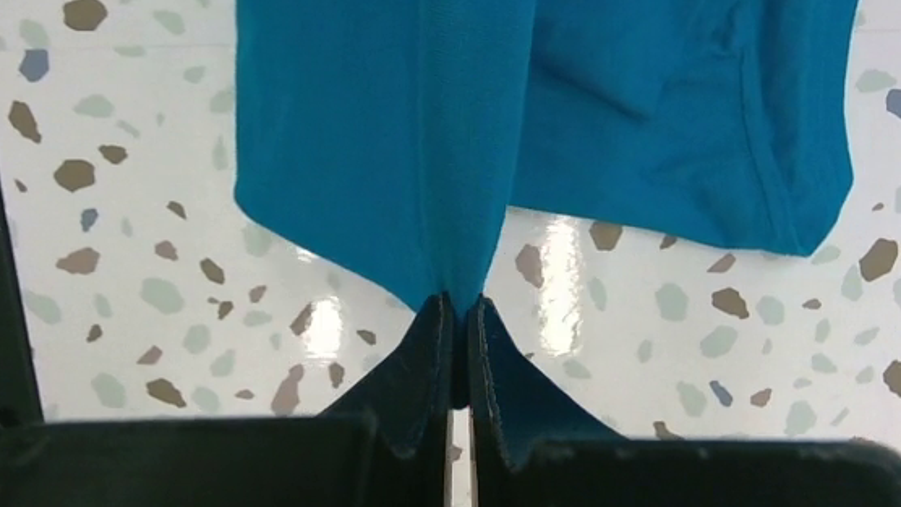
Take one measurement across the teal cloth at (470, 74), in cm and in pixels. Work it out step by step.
True size ≈ 25.9 cm
Edges: (237, 74), (843, 74)
Apparent size = 843 - 237 = 606 px
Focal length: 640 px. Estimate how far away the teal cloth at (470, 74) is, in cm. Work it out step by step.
Depth = focal length · true size / apparent size = 640 · 25.9 / 606 = 27.4 cm
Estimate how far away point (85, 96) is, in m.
0.279
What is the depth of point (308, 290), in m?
0.298
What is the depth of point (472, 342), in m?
0.118
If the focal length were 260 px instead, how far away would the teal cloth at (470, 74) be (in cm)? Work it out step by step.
Depth = focal length · true size / apparent size = 260 · 25.9 / 606 = 11.1 cm
